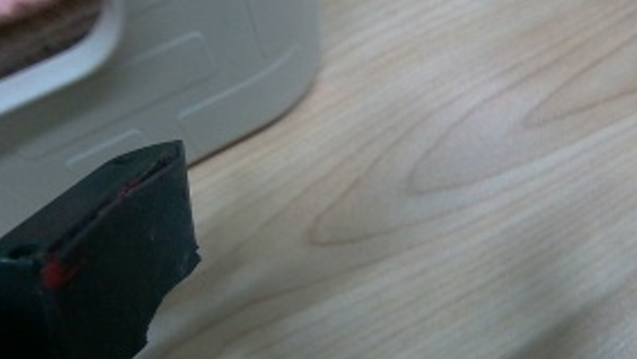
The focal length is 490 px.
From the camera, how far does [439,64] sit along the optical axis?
146 mm

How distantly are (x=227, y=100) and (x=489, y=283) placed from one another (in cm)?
7.7

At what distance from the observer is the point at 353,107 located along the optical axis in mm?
142

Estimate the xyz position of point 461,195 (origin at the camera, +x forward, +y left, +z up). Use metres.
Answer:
(0.125, -0.037, -0.004)

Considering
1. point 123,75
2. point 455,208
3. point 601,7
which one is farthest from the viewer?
point 601,7

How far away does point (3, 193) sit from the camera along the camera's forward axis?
0.365 feet

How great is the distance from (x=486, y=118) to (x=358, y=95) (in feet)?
0.124

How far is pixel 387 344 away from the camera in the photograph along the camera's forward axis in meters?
0.111

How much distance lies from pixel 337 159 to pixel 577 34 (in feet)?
0.285

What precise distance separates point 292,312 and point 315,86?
0.066 m

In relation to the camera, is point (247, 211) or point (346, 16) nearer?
point (247, 211)

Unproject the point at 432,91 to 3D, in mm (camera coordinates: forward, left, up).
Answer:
(141, -34, 26)

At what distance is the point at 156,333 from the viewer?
4.68 inches

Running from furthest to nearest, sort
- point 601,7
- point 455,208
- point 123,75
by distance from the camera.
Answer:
point 601,7, point 455,208, point 123,75

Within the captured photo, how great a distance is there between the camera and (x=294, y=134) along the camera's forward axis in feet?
0.459

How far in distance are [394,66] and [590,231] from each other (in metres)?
0.072

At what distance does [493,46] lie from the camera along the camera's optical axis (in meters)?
0.146

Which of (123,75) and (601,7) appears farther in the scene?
(601,7)

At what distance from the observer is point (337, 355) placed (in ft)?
0.365

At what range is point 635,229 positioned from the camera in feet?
0.375

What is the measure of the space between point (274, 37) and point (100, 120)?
4.1 cm

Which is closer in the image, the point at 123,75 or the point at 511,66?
the point at 123,75

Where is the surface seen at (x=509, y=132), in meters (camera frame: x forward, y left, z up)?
(0.131, -0.053, 0.013)
